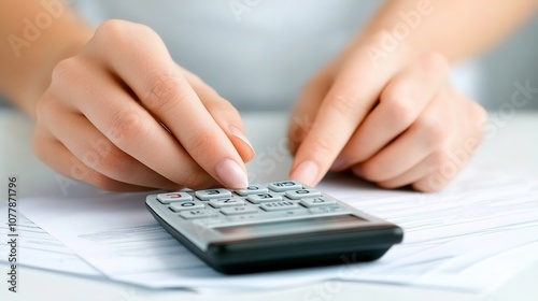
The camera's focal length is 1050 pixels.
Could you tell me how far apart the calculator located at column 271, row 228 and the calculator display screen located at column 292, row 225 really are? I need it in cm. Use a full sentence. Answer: The distance from the calculator located at column 271, row 228 to the calculator display screen located at column 292, row 225 is 0.9 cm.
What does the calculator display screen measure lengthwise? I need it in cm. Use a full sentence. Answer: Measured end to end, the calculator display screen is approximately 5.7 cm.
